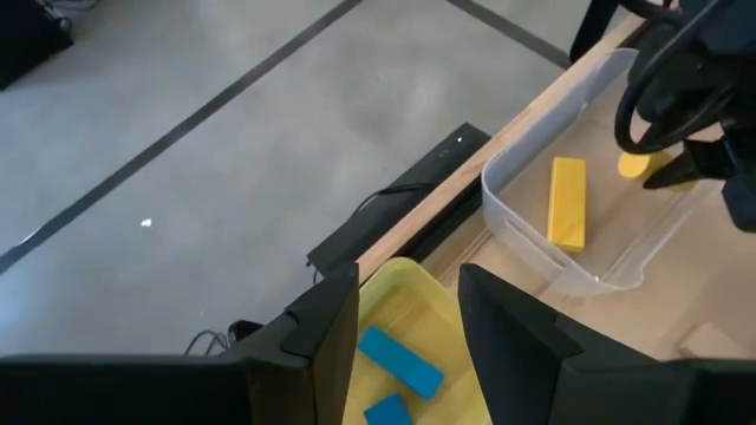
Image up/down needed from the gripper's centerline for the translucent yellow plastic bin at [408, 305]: down
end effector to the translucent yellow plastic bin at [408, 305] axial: 205mm
